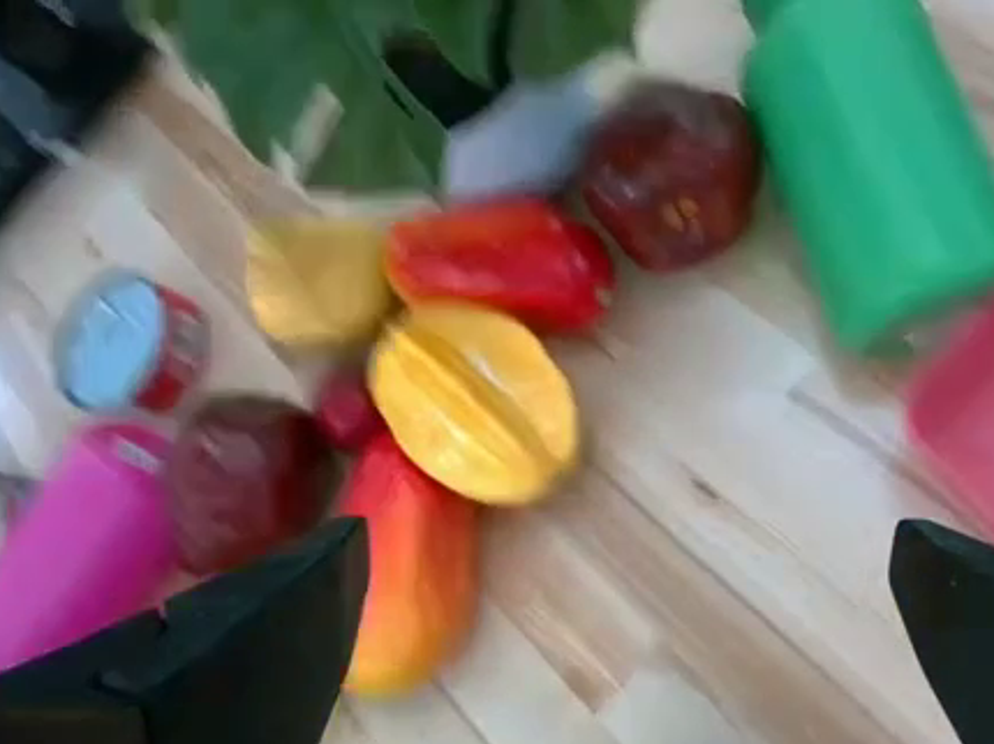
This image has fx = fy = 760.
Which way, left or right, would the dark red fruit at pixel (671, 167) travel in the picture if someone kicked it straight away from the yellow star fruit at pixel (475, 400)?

right

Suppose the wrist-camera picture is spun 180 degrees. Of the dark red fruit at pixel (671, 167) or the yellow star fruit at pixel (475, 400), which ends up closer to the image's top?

the yellow star fruit

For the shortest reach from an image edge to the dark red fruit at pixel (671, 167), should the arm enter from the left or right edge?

right

